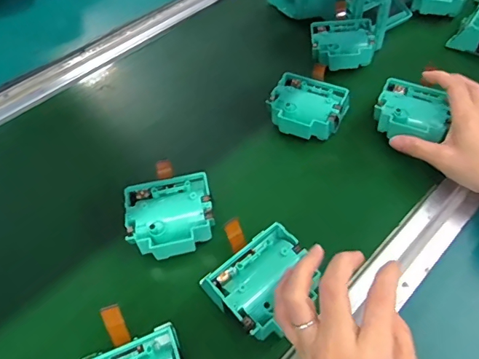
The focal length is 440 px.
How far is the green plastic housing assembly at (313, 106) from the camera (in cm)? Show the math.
Edge pixels: (268, 98), (343, 118)
Physical size ≈ 8.2 cm
Apparent size = √((343 - 268)² + (118 - 98)²) = 78 px
Depth = focal length · physical size / apparent size = 440 · 8.2 / 78 = 46.3 cm
